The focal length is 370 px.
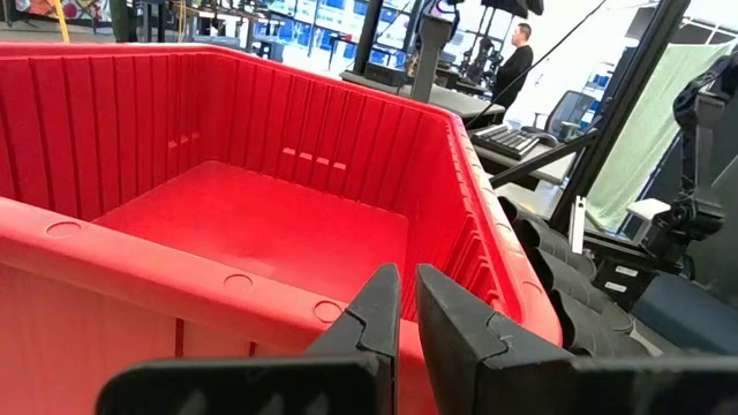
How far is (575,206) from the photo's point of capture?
0.772 metres

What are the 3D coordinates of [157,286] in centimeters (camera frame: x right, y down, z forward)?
(-6.7, 2.4, 11.7)

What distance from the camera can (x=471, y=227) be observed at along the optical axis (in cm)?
23.1

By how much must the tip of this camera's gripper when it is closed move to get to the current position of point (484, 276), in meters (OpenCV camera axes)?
(0.046, 0.013, 0.076)

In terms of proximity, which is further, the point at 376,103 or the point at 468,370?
the point at 376,103

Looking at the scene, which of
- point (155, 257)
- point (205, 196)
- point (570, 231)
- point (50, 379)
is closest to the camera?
point (155, 257)

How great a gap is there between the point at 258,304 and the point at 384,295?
0.051 m

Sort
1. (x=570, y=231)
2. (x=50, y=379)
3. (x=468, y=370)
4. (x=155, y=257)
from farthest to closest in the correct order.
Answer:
(x=570, y=231) → (x=50, y=379) → (x=155, y=257) → (x=468, y=370)

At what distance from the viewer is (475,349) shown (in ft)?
0.201

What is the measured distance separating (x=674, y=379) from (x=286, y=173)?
0.514 meters

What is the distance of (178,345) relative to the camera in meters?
0.134

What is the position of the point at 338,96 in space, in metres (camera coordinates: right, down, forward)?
(-0.043, -0.146, 0.474)

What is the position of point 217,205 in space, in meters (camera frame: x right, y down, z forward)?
(-0.188, -0.007, 0.454)

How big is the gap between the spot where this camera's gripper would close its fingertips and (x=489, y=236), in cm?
10.9

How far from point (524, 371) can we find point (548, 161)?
808 mm

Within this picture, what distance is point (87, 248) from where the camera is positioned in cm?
12.1

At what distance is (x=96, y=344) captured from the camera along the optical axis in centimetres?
14.5

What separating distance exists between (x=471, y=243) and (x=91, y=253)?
18.0cm

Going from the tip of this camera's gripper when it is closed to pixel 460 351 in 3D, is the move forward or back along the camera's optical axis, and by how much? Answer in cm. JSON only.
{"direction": "back", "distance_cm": 4.2}

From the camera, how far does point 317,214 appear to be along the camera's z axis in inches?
18.65

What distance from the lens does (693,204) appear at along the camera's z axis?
76.0cm

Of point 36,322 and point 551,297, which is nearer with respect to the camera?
point 36,322

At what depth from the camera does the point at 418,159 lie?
487 millimetres

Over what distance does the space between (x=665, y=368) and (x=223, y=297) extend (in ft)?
0.360

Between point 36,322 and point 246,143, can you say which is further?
point 246,143

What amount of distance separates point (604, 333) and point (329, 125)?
0.420m

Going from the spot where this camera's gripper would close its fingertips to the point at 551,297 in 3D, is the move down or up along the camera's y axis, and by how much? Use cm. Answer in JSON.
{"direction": "down", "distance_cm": 9.2}
